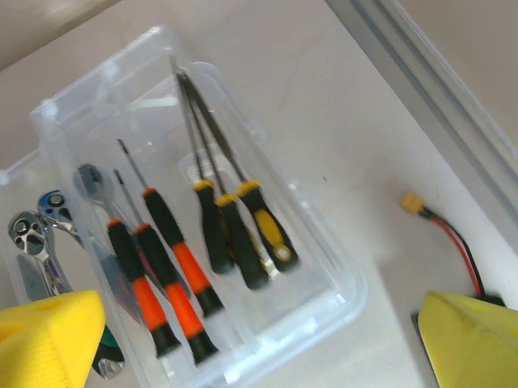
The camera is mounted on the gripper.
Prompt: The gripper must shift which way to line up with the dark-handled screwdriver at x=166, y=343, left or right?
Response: left

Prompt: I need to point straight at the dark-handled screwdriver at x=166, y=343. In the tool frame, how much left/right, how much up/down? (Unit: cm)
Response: left 5.5, down 8.8

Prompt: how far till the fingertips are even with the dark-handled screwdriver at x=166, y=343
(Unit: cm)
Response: 5.6

